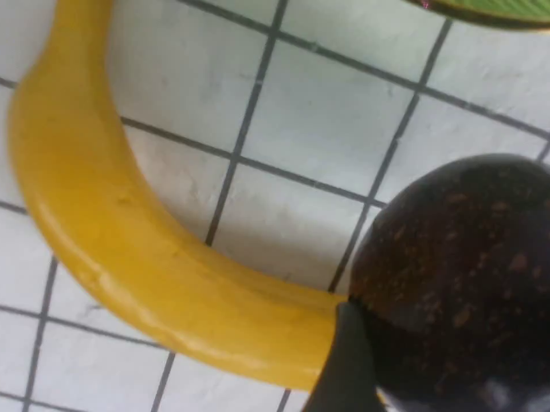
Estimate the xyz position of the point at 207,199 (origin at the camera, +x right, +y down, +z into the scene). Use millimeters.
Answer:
(-24, -2, 183)

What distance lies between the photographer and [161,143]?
176mm

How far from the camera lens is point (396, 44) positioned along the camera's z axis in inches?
6.51

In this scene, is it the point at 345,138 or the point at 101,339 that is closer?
the point at 345,138

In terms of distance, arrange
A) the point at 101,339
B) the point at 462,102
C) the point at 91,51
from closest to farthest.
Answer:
1. the point at 91,51
2. the point at 462,102
3. the point at 101,339

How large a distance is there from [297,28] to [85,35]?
62 millimetres

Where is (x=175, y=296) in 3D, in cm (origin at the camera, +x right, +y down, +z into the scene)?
(-3.0, 2.7, 15.6)

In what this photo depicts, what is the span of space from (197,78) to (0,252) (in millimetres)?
94

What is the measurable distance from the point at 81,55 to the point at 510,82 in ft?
0.438

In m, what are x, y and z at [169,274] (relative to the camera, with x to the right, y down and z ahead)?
(-0.031, 0.021, 0.155)

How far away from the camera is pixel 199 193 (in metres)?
0.182

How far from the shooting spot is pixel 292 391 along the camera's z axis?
0.213 metres

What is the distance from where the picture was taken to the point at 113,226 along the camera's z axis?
0.490 ft

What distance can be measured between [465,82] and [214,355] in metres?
0.120

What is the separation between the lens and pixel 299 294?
17.3 cm

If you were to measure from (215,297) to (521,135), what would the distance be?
117 millimetres

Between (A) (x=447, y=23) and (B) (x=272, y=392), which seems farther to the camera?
(B) (x=272, y=392)

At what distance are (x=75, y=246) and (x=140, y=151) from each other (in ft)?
0.137

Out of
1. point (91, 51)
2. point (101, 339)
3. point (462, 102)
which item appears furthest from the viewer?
point (101, 339)

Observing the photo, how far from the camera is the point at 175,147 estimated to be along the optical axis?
17.7 centimetres

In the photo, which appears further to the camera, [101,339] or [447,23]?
[101,339]

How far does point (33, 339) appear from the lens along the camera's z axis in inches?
7.91

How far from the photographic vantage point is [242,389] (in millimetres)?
212
